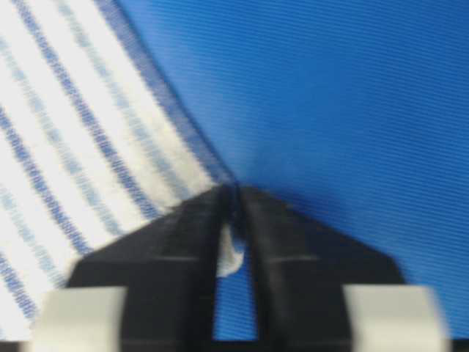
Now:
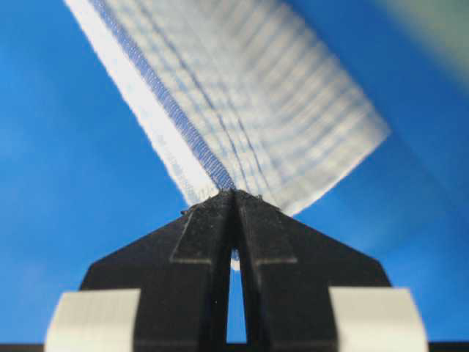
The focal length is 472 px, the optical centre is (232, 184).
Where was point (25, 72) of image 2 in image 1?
out of view
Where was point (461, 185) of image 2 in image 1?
out of view
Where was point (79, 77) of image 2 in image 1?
out of view
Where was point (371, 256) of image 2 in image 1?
on the gripper
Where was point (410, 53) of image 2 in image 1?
out of view
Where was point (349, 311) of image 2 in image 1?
on the gripper
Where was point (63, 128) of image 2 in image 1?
out of view
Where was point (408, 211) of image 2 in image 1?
out of view
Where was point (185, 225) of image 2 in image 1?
on the gripper
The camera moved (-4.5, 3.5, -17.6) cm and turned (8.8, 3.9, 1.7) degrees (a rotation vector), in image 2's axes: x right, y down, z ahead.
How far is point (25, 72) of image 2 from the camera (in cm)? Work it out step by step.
Same point in image 1: out of view, so can't triangulate
Depth by eye ≈ 34.7 cm
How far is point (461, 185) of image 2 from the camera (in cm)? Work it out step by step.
Same point in image 1: out of view, so can't triangulate
Depth by eye ≈ 34.5 cm
